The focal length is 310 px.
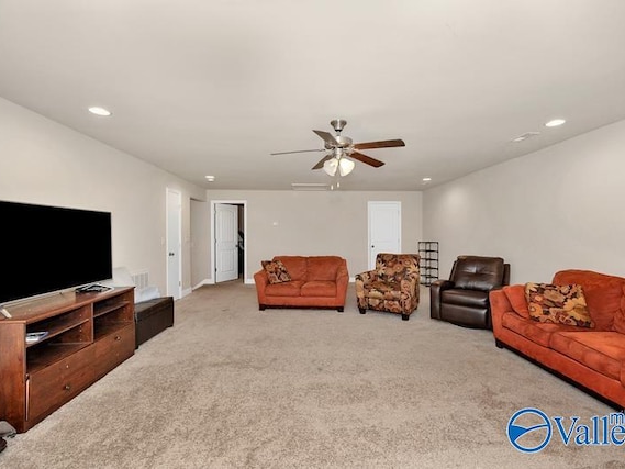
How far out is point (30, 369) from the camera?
2.17 m

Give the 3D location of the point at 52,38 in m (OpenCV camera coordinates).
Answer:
(-1.50, -1.13, 1.84)

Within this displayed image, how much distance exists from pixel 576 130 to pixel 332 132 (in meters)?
2.70

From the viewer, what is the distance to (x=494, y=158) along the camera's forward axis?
15.0 feet

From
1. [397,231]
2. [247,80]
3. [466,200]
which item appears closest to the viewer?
[247,80]

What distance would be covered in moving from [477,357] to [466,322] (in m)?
1.04

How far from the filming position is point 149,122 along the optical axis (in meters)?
3.18

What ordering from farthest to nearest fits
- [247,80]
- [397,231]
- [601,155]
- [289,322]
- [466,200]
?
[397,231] → [466,200] → [289,322] → [601,155] → [247,80]

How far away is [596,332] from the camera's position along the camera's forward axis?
255 cm

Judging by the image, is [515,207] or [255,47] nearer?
[255,47]

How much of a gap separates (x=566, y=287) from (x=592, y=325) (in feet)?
1.28

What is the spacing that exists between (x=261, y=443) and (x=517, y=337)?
2606 mm

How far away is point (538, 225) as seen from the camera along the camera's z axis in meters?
4.10

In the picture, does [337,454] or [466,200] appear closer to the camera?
[337,454]

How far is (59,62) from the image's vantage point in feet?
6.87

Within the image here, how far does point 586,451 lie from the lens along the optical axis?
173cm

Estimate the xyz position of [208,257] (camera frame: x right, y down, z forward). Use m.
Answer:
(-2.59, 0.58, 7.80)

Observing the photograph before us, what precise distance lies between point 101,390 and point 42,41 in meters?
2.50

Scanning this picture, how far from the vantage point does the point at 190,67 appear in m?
2.12

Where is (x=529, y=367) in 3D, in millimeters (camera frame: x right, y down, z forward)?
(2044, 1248, 2793)

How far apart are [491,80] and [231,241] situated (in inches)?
285

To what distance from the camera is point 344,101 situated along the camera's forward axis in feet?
8.47
